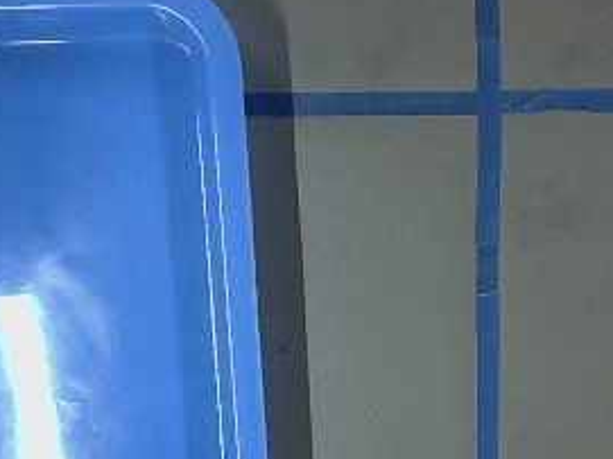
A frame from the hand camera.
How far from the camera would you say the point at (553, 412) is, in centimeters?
About 46.7 centimeters.
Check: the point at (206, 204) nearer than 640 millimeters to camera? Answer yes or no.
Yes
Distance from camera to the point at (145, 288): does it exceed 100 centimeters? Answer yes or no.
No
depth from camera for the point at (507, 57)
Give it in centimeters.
Roughly 44.6 centimeters from the viewpoint.
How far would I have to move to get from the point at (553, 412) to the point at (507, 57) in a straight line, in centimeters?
About 16.1 centimeters apart.
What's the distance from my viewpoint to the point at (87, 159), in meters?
Maybe 0.477 meters.
